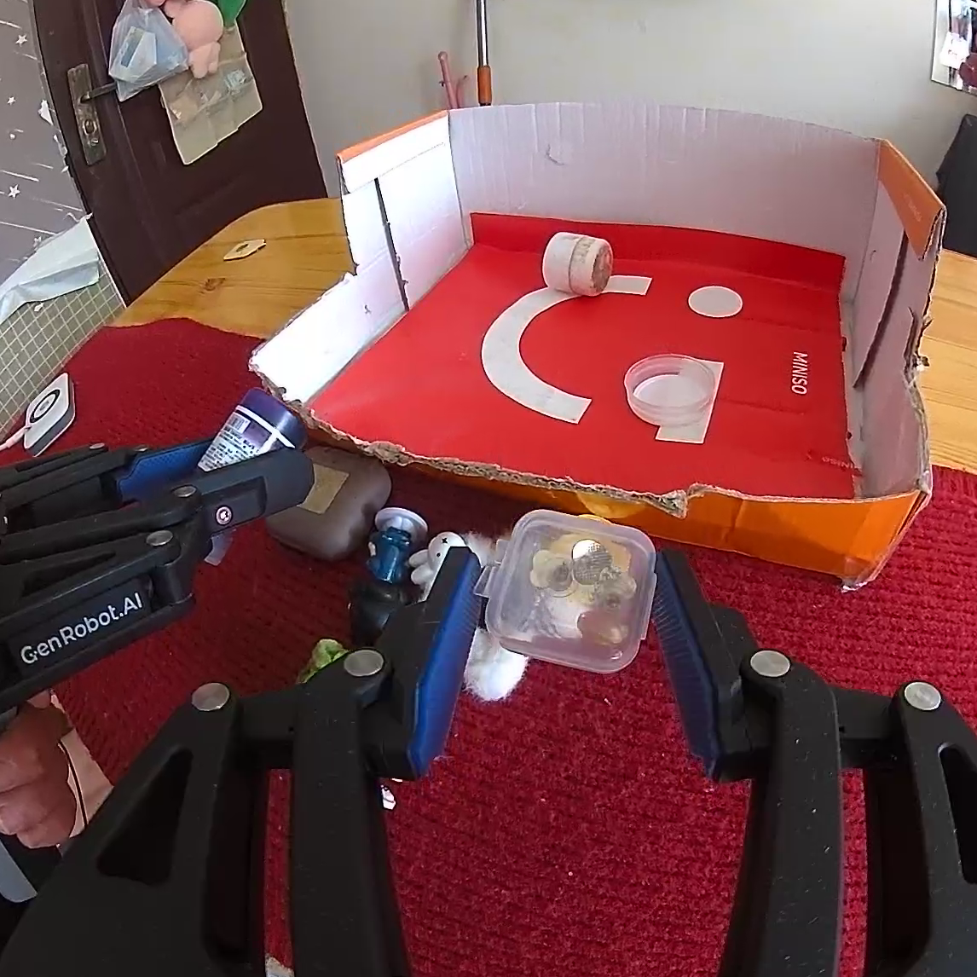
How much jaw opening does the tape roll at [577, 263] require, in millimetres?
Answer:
41 millimetres
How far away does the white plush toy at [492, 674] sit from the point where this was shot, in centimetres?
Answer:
15.1 centimetres
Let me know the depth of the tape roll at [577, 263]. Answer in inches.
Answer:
11.3 inches
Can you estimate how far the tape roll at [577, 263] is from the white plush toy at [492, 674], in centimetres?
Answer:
22.0 centimetres
